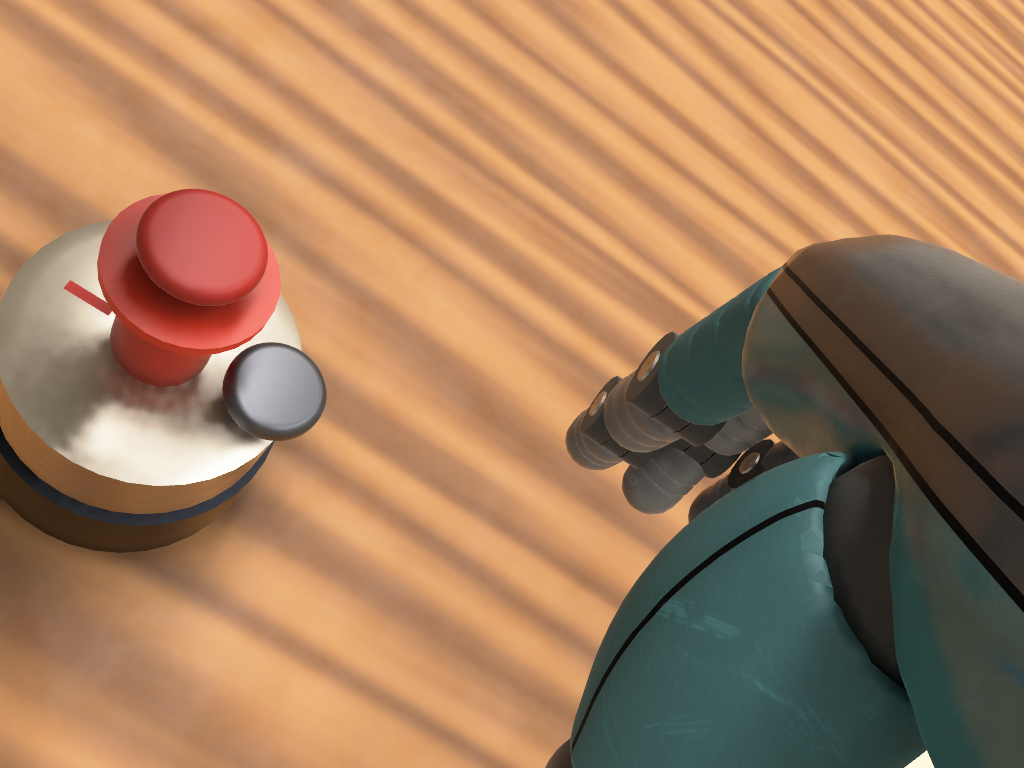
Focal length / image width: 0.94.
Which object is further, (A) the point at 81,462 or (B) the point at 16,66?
(B) the point at 16,66

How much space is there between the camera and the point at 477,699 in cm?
43.5

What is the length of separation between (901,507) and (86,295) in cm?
31.6

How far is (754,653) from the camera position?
0.087m

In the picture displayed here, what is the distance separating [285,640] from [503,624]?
0.104 m

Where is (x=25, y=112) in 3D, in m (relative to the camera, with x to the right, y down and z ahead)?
(-0.221, -0.123, 0.441)

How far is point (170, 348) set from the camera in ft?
0.950

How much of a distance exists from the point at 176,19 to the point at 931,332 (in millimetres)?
496

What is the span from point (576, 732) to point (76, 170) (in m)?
0.416

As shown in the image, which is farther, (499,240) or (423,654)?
(499,240)

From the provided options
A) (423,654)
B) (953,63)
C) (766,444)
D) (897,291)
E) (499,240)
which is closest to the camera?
(897,291)

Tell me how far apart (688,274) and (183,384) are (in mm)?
360

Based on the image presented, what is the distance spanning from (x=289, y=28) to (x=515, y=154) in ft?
0.476

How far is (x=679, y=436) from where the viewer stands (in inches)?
7.16

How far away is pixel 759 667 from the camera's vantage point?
0.283 ft

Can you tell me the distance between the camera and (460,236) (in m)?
0.535

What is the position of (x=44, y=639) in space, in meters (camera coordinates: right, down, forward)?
(-0.175, 0.095, 0.362)

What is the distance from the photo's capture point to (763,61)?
29.45 inches

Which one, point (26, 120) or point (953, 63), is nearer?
point (26, 120)

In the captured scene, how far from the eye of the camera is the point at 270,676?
1.299ft

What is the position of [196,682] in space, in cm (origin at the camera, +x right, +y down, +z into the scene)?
(-12.4, 11.7, 38.2)

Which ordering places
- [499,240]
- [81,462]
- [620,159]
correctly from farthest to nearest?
1. [620,159]
2. [499,240]
3. [81,462]

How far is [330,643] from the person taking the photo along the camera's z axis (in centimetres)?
41.3
